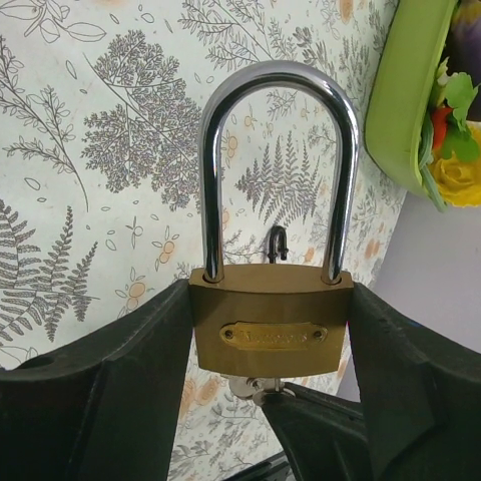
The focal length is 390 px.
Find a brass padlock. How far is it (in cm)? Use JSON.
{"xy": [269, 320], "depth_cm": 13.7}
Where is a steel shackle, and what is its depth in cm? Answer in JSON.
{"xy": [303, 77], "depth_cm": 10.3}
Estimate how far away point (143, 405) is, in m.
0.093
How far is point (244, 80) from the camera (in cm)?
10.4
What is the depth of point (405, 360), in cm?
8.3
